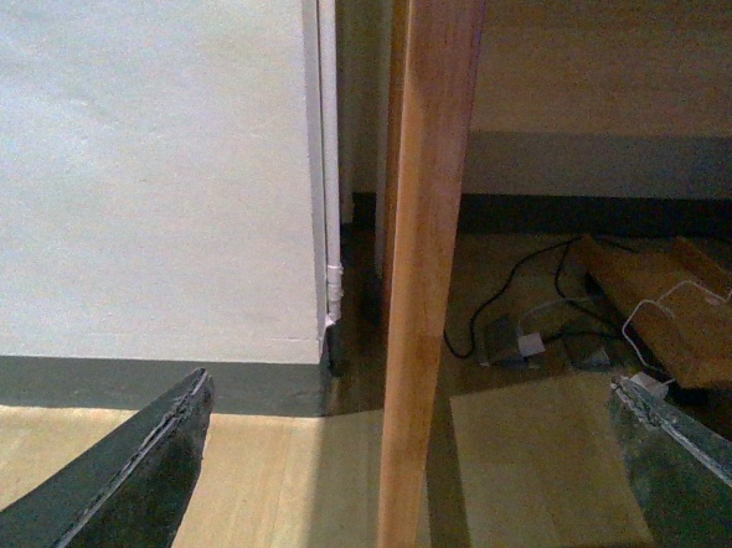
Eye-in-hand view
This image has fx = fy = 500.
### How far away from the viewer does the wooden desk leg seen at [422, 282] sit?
339mm.

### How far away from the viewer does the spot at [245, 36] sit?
545mm.

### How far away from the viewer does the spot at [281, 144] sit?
607mm.

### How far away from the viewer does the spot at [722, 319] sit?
835mm.

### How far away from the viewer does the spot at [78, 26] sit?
535mm.

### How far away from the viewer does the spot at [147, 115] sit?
582mm.

